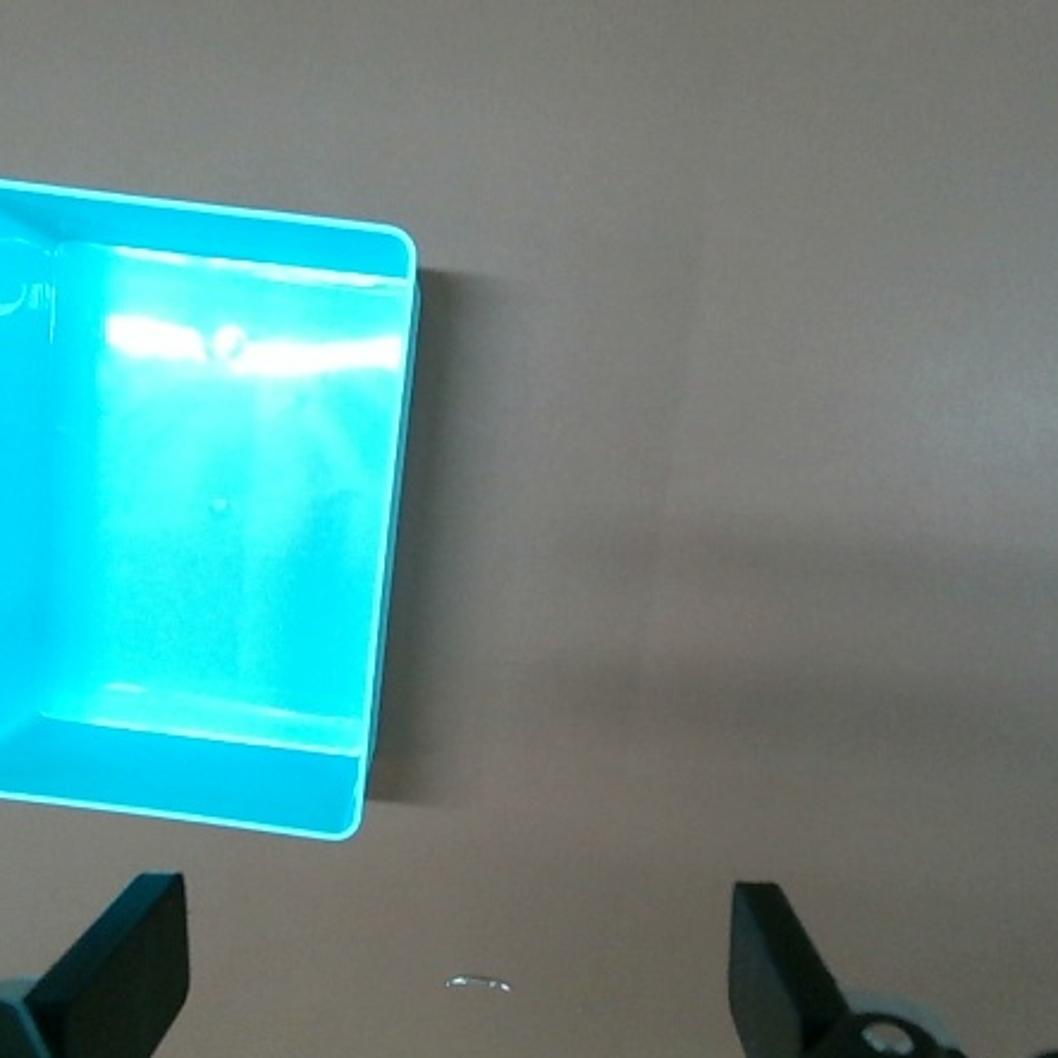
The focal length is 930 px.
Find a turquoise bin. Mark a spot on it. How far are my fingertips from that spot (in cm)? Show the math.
Where the fingertips would meet: pixel (460, 933), depth: about 16.4 cm
Turquoise bin: pixel (168, 383), depth: about 56.2 cm
Forward = object depth - fingertip depth = 56.2 - 16.4 = 39.8 cm
Right of the fingertips: about -20.3 cm
Down from the fingertips: about -18.4 cm
Total distance = sqrt(forward^2 + right^2 + down^2) = sqrt(39.8^2 + (-20.3)^2 + (-18.4)^2) = 48.3 cm
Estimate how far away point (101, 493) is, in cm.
57.2
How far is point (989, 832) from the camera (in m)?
0.604
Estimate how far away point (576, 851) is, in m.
0.609
